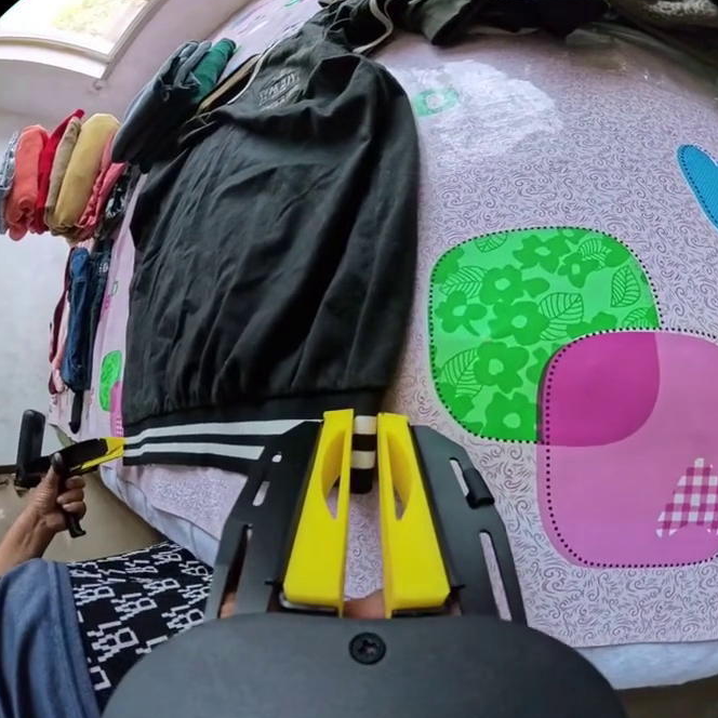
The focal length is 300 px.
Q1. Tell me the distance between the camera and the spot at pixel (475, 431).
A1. 6.9 inches

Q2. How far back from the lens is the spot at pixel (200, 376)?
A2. 11.8 inches

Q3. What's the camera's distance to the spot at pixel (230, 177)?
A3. 15.1 inches

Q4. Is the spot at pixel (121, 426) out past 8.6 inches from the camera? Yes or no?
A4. Yes

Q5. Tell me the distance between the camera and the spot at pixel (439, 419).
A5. 7.4 inches

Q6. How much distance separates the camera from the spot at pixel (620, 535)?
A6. 4.6 inches

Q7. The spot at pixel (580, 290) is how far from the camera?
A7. 6.3 inches

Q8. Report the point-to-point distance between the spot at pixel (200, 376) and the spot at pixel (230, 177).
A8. 11.6 inches

